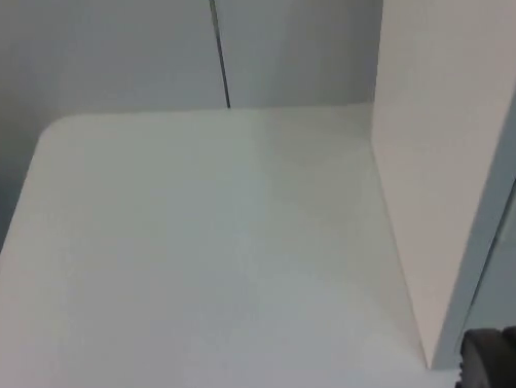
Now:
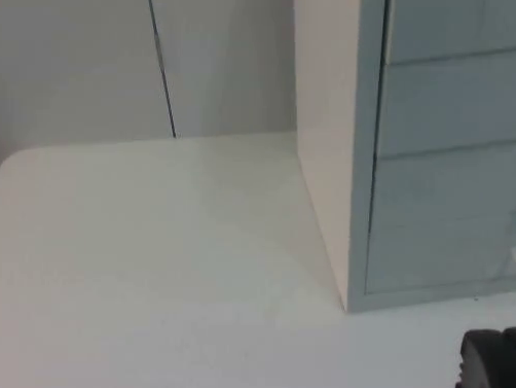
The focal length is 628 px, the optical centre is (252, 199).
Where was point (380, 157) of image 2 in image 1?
[501, 244]
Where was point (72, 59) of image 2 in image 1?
[113, 24]
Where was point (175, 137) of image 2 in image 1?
[229, 108]
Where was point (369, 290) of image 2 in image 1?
[458, 349]
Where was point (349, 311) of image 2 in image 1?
[434, 367]
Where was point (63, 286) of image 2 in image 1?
[112, 309]
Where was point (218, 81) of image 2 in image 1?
[280, 49]
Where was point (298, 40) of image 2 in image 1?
[386, 25]
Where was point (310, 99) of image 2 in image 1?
[399, 108]
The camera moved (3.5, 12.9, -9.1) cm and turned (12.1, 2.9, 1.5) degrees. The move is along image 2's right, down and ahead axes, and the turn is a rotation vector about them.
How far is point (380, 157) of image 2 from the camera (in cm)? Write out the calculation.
Match in image 1: (501, 244)
Lens distortion: small
With the camera's turn undone = (501, 244) rotated by (-12.1, -2.9, -1.5) degrees = (476, 373)
Parallax in y = 373 − 157 = 216 px
Pixels from centre = 373 − 199 = 174 px
Depth = (focal length × move down − pixels from centre × move ahead) ÷ parallax = (628 × 12.9 − 174 × (-9.1)) ÷ 216 = (8101.2 − (-1583.4)) ÷ 216 = 9684.6 ÷ 216 = 44.8 cm
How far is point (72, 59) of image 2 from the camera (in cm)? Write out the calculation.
Match in image 1: (113, 24)
Lens distortion: small
With the camera's turn undone = (113, 24) rotated by (-12.1, -2.9, -1.5) degrees = (82, 164)
Parallax in y = 164 − 59 = 105 px
Pixels from centre = 164 − 199 = -35 px
Depth = (focal length × move down − pixels from centre × move ahead) ÷ parallax = (628 × 12.9 − (-35) × (-9.1)) ÷ 105 = (8101.2 − 318.5) ÷ 105 = 7782.7 ÷ 105 = 74.1 cm
